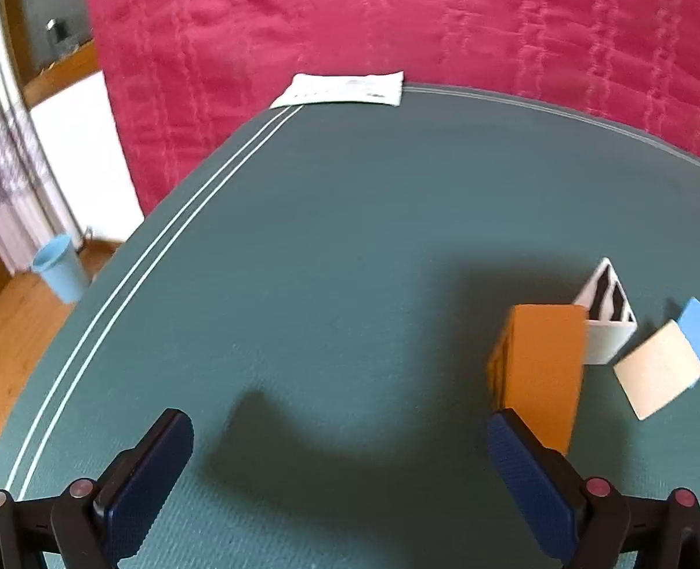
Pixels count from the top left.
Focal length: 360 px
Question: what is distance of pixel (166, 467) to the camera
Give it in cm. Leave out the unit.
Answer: 8.1

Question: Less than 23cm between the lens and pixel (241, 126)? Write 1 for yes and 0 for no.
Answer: 0

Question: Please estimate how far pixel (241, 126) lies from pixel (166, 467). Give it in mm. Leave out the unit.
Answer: 340

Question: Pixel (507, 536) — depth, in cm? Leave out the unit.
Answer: 8.8

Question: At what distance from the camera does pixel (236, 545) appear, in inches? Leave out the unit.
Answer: 3.6

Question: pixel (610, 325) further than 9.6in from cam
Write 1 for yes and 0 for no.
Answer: 0

